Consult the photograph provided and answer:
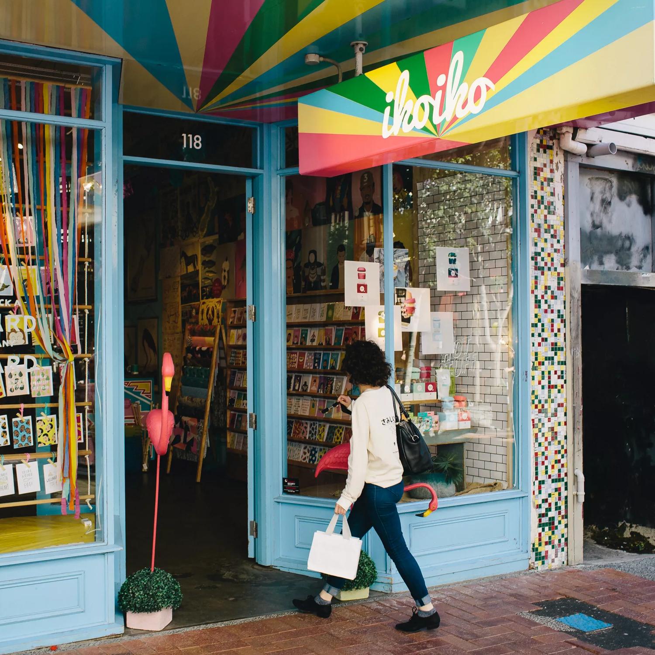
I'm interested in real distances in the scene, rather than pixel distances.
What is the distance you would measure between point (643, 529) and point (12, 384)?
18.4 ft

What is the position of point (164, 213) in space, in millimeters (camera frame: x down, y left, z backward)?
(-1635, 2338, -11344)

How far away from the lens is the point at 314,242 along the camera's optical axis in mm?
6035

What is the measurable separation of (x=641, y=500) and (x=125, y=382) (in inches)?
251

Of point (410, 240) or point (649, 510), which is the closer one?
point (410, 240)

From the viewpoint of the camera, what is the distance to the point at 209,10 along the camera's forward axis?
4.12 metres

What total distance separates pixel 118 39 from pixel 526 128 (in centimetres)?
234

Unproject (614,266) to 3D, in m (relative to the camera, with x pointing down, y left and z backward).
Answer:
(-0.55, -2.55, -7.01)

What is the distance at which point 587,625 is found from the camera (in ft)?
16.4

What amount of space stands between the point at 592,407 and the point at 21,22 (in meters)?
5.81

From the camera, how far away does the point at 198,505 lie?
327 inches

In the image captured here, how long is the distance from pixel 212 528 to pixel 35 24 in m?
4.64

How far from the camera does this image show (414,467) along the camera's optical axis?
4.87m

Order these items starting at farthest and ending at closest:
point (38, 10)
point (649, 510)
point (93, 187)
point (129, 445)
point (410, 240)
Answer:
point (129, 445)
point (649, 510)
point (410, 240)
point (93, 187)
point (38, 10)

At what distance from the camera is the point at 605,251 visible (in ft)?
22.8

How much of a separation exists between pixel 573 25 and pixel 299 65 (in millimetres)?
1956

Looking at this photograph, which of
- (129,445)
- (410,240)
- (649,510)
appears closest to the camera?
(410,240)

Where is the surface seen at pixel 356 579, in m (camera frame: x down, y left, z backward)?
(1.68, -0.19, -5.25)

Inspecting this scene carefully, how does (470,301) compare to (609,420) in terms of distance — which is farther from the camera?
(609,420)

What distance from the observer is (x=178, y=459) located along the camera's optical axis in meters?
10.6

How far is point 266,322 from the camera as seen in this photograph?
5.94m

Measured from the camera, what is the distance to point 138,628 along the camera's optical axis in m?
4.73

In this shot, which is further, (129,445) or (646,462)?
(129,445)
